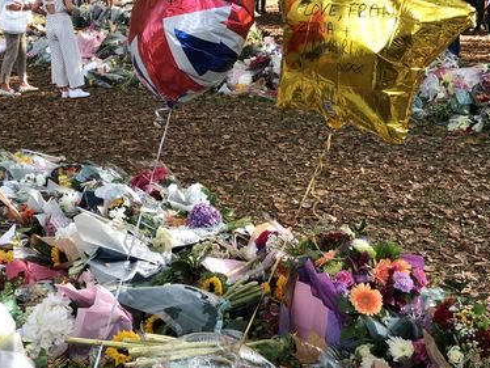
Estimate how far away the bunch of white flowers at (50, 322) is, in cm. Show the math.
Opposite edges: (48, 292), (48, 350)
Real span ≈ 27.5 cm
Span in the image = 350 − 292 = 58 px
Focal length ≈ 720 px
Distance = focal length × real span ÷ span in the image = 720 × 27.5 ÷ 58 = 341.4 cm
